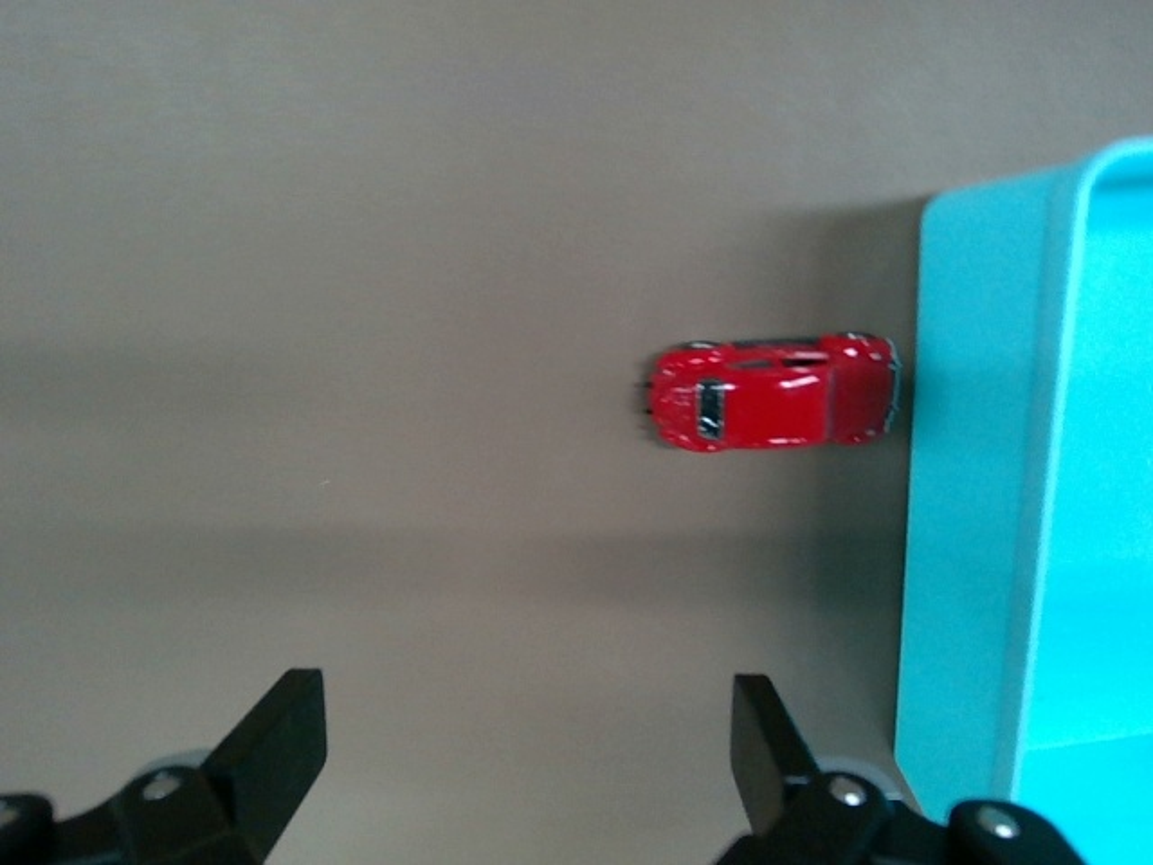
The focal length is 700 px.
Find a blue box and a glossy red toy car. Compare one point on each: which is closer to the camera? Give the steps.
Blue box: at (1027, 640), depth ≈ 24.7 cm
Glossy red toy car: at (826, 388), depth ≈ 28.7 cm
Depths: 24.7 < 28.7
Closer: blue box
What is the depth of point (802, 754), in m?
0.116
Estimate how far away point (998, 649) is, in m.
0.266
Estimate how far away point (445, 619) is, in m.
0.335
